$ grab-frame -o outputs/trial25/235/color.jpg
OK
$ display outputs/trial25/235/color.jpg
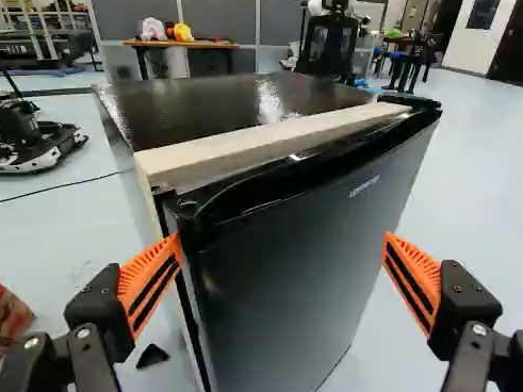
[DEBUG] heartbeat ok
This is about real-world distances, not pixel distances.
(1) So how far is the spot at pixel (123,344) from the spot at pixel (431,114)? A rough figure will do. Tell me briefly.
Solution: roughly 18 inches
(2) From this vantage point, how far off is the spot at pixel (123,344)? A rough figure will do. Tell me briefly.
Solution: The camera is 5 inches from the spot at pixel (123,344).
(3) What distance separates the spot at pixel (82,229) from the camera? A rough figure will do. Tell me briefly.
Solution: The camera is 50 inches from the spot at pixel (82,229).
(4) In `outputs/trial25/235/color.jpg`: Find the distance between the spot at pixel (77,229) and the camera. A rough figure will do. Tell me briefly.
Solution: Estimated at 50 inches.
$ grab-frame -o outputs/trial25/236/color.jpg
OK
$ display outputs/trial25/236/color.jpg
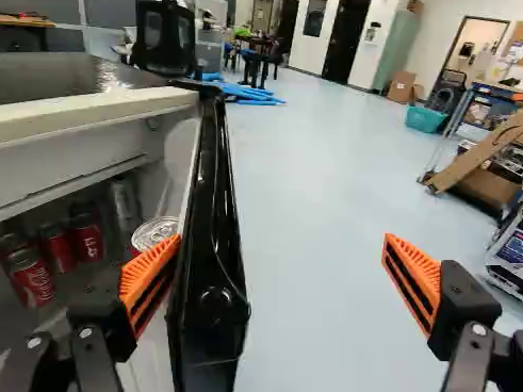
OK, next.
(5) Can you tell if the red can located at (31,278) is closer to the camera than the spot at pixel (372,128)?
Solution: Yep.
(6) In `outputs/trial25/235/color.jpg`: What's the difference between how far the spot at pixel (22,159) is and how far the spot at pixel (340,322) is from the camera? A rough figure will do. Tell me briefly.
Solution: The spot at pixel (22,159) is 42 inches farther back.
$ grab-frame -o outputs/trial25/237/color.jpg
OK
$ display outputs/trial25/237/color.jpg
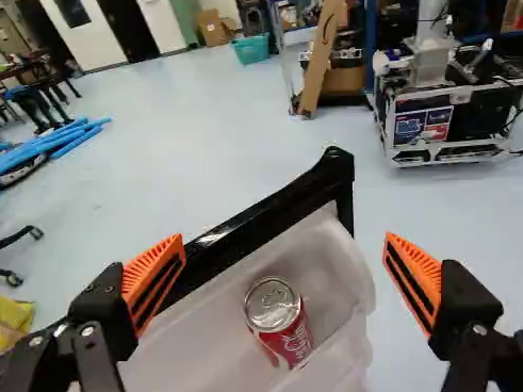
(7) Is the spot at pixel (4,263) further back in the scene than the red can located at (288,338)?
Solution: Yep.
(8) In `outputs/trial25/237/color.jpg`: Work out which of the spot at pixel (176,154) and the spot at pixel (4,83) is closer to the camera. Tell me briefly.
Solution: The spot at pixel (176,154) is closest.
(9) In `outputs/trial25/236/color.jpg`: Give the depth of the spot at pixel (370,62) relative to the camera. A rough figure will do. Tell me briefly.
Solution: The depth is 225 inches.
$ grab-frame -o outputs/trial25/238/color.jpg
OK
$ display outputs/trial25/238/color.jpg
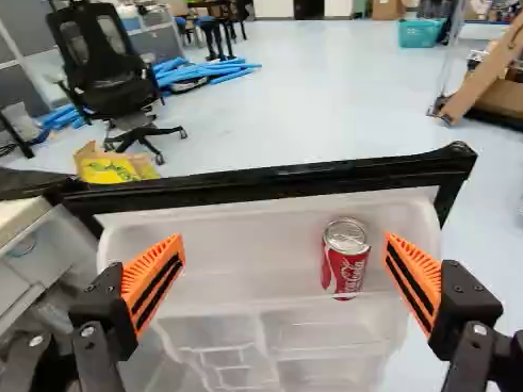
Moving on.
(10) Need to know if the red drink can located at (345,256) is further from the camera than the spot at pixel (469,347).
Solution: Yep.
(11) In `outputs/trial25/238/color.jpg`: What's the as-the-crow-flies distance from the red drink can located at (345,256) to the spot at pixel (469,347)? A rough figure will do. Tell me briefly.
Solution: About 7 inches.
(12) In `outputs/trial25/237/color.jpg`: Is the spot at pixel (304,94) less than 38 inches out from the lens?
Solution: Nope.
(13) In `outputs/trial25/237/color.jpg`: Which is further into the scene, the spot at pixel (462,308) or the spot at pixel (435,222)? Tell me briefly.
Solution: I think the spot at pixel (435,222).
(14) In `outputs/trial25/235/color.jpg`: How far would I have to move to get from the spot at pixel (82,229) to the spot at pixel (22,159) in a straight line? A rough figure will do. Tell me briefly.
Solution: 32 inches
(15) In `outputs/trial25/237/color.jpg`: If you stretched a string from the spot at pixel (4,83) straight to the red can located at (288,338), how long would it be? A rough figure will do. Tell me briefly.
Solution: That's roughly 255 inches.
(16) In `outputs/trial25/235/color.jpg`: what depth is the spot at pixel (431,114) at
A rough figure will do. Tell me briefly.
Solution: The camera is 15 inches from the spot at pixel (431,114).
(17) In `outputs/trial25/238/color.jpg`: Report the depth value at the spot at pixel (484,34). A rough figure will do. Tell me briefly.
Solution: The depth is 121 inches.
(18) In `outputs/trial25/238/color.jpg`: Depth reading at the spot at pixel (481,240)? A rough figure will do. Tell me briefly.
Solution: About 41 inches from the camera.
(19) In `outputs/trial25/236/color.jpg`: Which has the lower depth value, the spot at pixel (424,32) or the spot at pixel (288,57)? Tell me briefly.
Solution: That's the spot at pixel (424,32).
